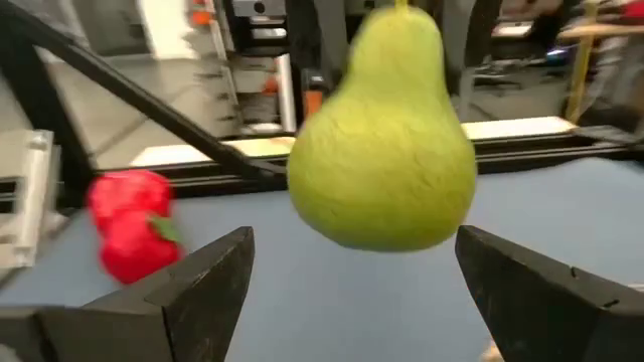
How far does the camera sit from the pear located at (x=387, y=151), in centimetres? about 11.1cm
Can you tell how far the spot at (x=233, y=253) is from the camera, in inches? about 3.4in
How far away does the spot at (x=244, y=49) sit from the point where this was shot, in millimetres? about 192mm
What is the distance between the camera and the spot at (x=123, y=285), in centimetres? about 29.3cm
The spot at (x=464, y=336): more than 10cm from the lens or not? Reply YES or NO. YES
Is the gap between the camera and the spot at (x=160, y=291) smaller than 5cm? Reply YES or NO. NO
